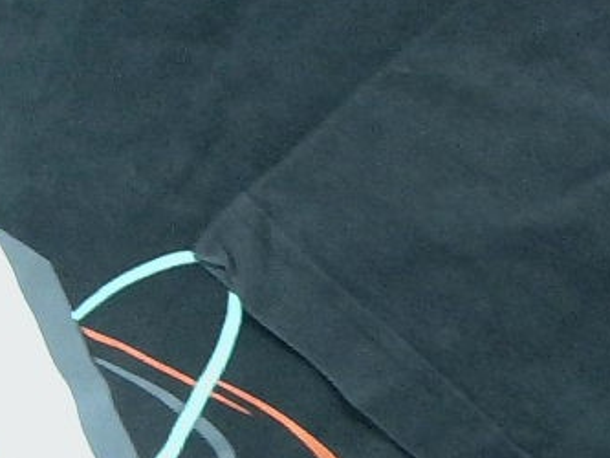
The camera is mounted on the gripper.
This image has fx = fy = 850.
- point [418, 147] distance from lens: 24.1 centimetres
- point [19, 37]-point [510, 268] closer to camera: Point [510, 268]
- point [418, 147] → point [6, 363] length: 14.3 centimetres
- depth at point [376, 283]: 23.9 centimetres
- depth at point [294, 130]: 25.7 centimetres
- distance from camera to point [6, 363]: 27.0 centimetres
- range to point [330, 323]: 24.5 centimetres
